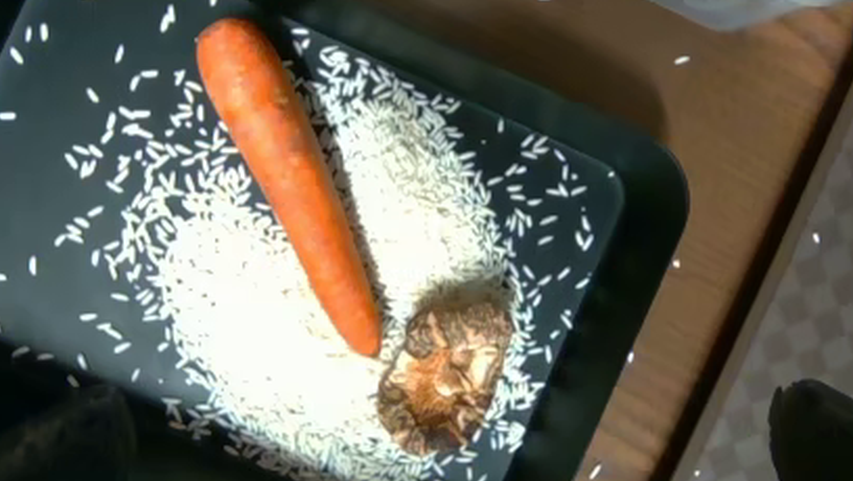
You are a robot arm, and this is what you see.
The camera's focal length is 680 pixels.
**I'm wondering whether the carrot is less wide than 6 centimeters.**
yes

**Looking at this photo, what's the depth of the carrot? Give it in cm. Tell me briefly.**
The depth is 24.0 centimeters.

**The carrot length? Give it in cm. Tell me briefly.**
around 12.8 centimeters

